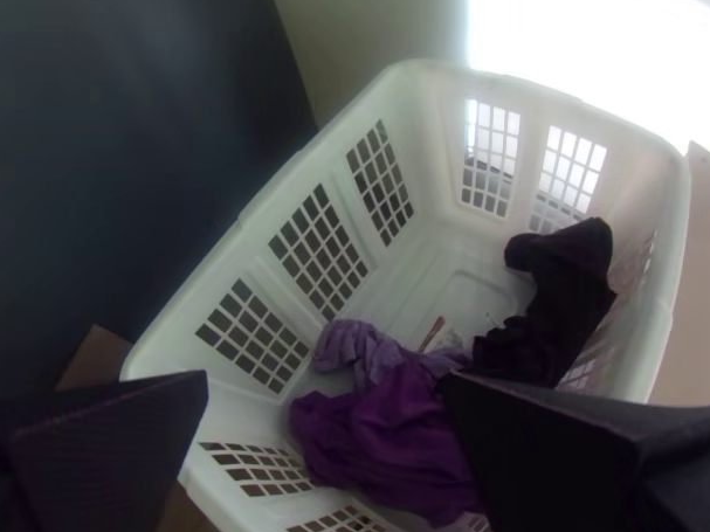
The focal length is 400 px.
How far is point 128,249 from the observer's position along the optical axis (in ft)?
2.797

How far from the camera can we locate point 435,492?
397 millimetres

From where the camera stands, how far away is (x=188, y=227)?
0.975 m

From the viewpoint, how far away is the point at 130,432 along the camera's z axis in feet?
0.213

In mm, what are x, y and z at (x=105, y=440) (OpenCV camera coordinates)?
(-44, 31, 57)

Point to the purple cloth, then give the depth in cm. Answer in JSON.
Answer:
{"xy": [393, 435], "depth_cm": 42.8}

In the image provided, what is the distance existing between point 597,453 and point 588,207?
1.720 ft

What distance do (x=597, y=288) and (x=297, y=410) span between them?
0.398m

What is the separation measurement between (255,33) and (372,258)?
67.7cm

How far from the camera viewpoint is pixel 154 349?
35.5 cm

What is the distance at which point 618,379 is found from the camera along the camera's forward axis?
0.265m

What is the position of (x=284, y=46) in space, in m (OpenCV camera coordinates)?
(-0.176, -0.588, 0.952)

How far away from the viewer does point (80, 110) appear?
24.56 inches

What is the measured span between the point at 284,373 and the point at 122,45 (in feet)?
2.336

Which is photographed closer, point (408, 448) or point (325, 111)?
point (408, 448)

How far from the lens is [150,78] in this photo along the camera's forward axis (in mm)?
717

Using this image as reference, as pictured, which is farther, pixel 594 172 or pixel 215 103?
pixel 215 103

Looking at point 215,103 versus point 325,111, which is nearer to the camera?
point 215,103

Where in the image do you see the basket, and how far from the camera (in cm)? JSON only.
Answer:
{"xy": [427, 157], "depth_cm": 59.6}
